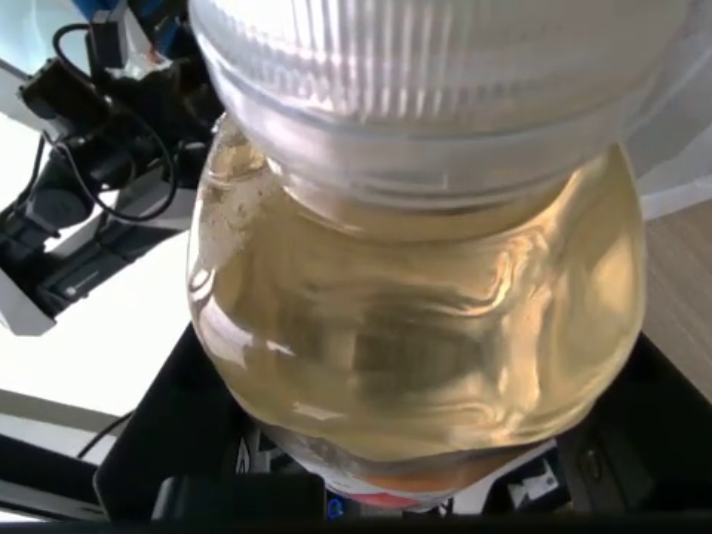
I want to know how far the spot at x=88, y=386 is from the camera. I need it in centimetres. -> Maybe 156.2 cm.
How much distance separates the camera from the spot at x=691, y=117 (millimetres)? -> It's 374 mm away.
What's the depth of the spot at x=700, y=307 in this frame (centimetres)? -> It's roughly 31.8 cm from the lens.
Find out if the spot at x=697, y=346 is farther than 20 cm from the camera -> yes
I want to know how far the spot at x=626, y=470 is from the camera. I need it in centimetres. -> 7.2 cm.
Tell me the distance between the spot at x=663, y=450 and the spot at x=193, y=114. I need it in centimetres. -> Around 46.4 cm.
